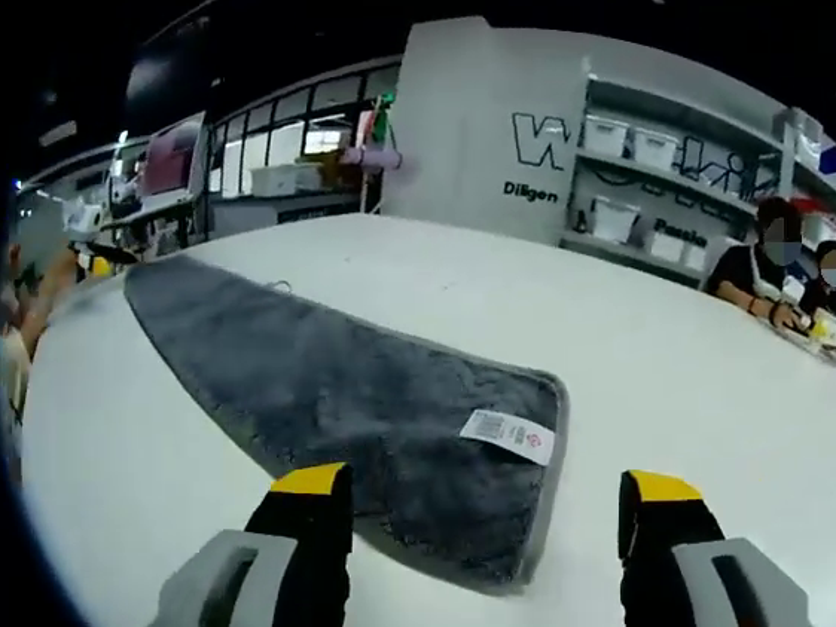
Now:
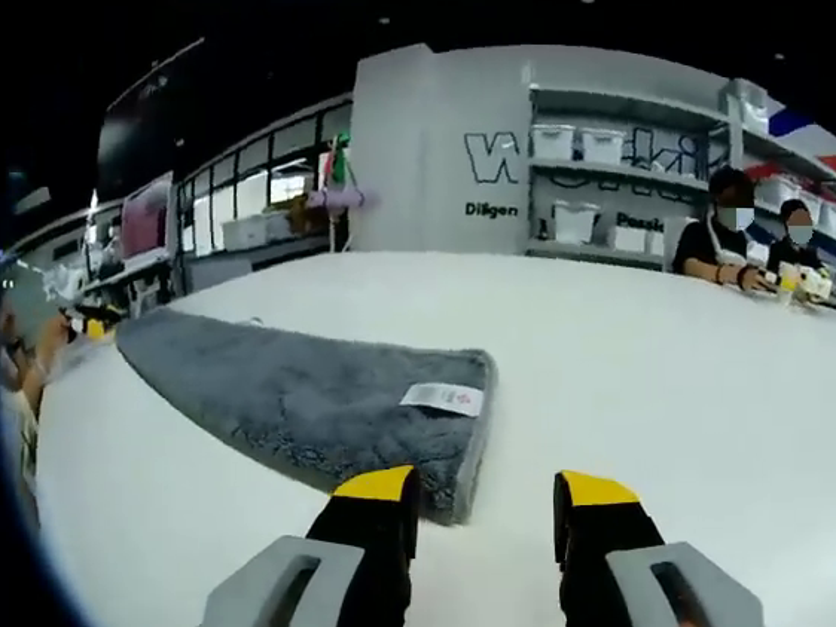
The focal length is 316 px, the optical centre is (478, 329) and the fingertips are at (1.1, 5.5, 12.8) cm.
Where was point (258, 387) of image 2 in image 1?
[283, 380]
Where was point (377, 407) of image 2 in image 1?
[429, 435]
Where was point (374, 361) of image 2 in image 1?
[426, 367]
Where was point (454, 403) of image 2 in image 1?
[523, 445]
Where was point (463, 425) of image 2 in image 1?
[531, 476]
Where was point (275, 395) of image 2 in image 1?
[305, 398]
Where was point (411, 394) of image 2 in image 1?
[472, 423]
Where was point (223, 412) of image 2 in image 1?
[240, 409]
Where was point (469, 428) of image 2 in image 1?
[538, 480]
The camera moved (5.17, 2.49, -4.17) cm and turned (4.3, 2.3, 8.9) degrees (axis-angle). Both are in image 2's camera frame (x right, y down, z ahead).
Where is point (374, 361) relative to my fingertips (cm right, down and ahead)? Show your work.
Same point in image 1: (426, 367)
Lens distortion: too large to triangulate
Estimated depth ≈ 26.7 cm
Right of the camera ≈ -9.2 cm
Down from the camera ≈ 2.8 cm
Offset = (right, down, depth) − fingertips = (-9.2, 2.8, 26.7) − (1.1, 5.5, 12.8) = (-10.3, -2.7, 13.9) cm
If I closed now, would that point be between the fingertips? no
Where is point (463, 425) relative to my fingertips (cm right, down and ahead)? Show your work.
Same point in image 1: (531, 476)
Lens distortion: too large to triangulate
Estimated depth ≈ 18.9 cm
Right of the camera ≈ -0.9 cm
Down from the camera ≈ 5.9 cm
Offset = (right, down, depth) − fingertips = (-0.9, 5.9, 18.9) − (1.1, 5.5, 12.8) = (-2.0, 0.4, 6.1) cm
If I closed now, would that point be between the fingertips? no
